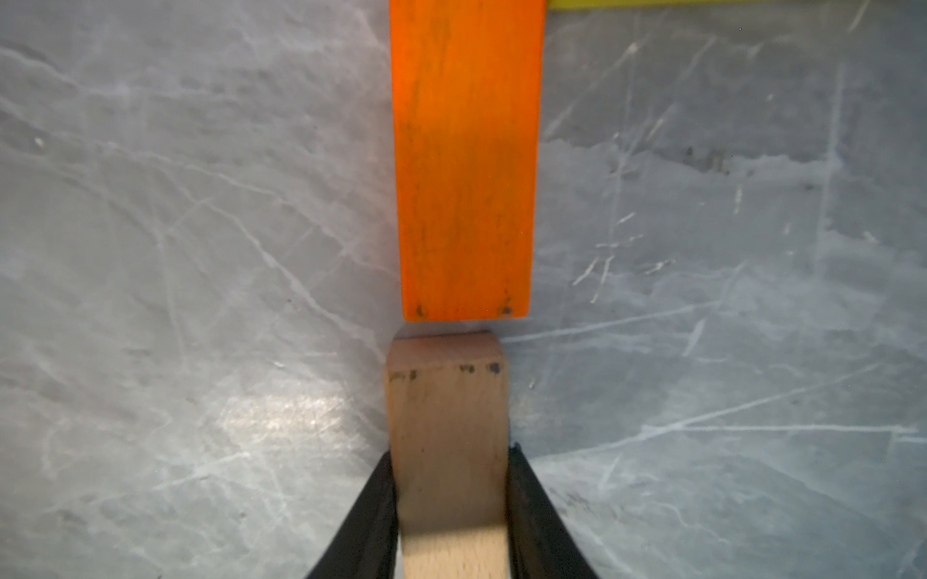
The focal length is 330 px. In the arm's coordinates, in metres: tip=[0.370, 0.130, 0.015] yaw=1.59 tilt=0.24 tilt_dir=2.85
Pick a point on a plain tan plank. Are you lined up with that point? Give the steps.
Plain tan plank: at (445, 375)
Spot straight below the gripper: (456, 468)
Offset right in the image ~ -0.003 m
Offset up in the image ~ 0.035 m
Image right, in the arm's axes = (cos(yaw), sin(yaw)) = (cos(1.59), sin(1.59)) = (-0.019, 1.000)
Image up, in the arm's axes = (-sin(yaw), cos(yaw)) = (-1.000, -0.019)
Move = offset right * image right + offset up * image up = -0.003 * (-0.019, 1.000) + 0.035 * (-1.000, -0.019) = (-0.035, -0.004) m
Target = tip + move = (0.370, 0.130) + (-0.035, -0.004) = (0.335, 0.126) m
Distance to move = sqrt((-0.035)**2 + (-0.004)**2) = 0.035 m
Lined up (within 0.02 m)? 0.035 >= 0.02, so no
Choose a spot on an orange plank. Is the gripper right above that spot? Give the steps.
Orange plank: at (468, 47)
Spot straight below the gripper: (456, 468)
Offset right in the image ~ 0.001 m
Offset up in the image ~ 0.097 m
Image right, in the arm's axes = (cos(yaw), sin(yaw)) = (cos(1.59), sin(1.59)) = (-0.019, 1.000)
Image up, in the arm's axes = (-sin(yaw), cos(yaw)) = (-1.000, -0.019)
Move = offset right * image right + offset up * image up = 0.001 * (-0.019, 1.000) + 0.097 * (-1.000, -0.019) = (-0.097, -0.001) m
Target = tip + move = (0.370, 0.130) + (-0.097, -0.001) = (0.273, 0.129) m
Distance to move = sqrt((-0.097)**2 + (-0.001)**2) = 0.097 m
Lined up (within 0.02 m)? 0.097 >= 0.02, so no
